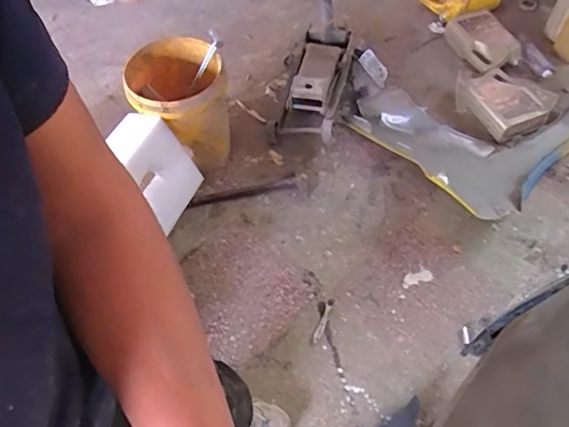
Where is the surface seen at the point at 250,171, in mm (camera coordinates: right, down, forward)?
(-121, -152, 1764)

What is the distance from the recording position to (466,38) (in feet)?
6.937

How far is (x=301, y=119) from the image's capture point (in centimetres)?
180.6

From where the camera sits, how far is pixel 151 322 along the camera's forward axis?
0.350m

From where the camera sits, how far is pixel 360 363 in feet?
4.527

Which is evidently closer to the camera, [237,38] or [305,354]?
[305,354]

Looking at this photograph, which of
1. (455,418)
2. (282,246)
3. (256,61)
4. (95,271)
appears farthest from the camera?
(256,61)

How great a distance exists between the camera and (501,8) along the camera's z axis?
7.985 ft

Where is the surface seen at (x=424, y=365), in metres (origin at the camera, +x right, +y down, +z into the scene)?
(0.392, 0.424, 1.373)

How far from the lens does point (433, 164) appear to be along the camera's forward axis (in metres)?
1.670

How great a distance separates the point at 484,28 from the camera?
211.9cm

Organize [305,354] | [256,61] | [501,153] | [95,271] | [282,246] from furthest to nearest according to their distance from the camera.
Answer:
1. [256,61]
2. [501,153]
3. [282,246]
4. [305,354]
5. [95,271]

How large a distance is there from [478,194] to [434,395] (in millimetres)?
646

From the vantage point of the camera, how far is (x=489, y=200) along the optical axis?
1555 millimetres

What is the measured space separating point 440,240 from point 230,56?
1.203 meters

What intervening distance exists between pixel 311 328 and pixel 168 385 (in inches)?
44.09

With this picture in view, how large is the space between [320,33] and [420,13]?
21.83 inches

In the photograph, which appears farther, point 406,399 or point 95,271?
point 406,399

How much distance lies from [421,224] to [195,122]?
0.819 meters

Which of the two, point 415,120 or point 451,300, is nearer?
point 451,300

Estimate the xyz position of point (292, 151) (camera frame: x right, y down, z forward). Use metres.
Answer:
(0.028, -0.226, 1.784)

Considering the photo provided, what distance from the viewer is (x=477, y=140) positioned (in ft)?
6.036

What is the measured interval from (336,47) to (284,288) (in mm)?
1029
